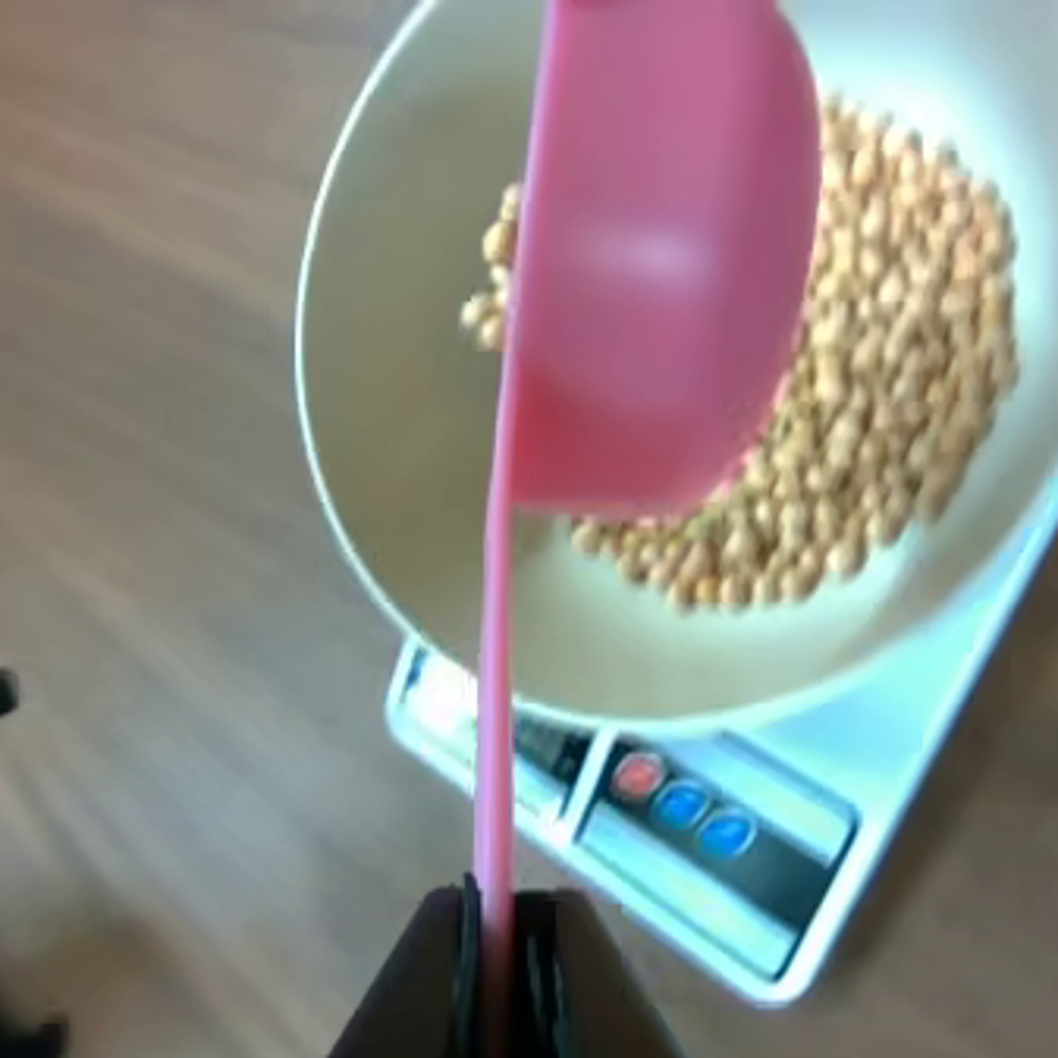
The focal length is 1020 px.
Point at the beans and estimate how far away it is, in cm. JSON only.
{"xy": [886, 375], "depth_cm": 21.5}
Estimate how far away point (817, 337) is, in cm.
21.9
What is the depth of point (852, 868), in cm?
24.5
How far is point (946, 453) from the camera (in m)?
0.210
